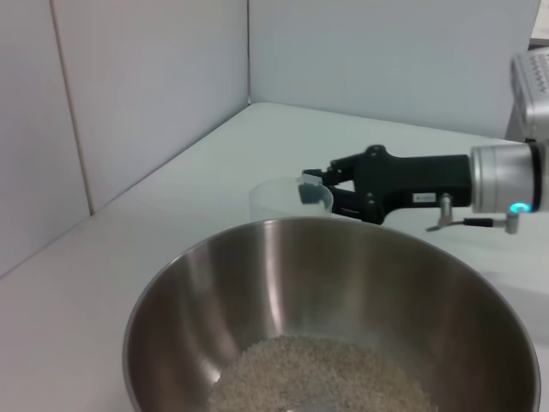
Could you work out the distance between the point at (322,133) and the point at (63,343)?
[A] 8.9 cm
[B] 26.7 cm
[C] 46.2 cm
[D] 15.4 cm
C

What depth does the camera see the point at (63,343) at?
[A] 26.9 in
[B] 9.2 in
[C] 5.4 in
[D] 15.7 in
D

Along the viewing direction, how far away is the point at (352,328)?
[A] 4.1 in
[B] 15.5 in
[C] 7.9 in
B

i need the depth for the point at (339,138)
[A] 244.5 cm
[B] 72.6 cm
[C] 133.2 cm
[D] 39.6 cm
B

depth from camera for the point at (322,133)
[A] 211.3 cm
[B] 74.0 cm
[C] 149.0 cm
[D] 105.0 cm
B

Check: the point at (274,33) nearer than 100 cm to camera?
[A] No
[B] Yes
B

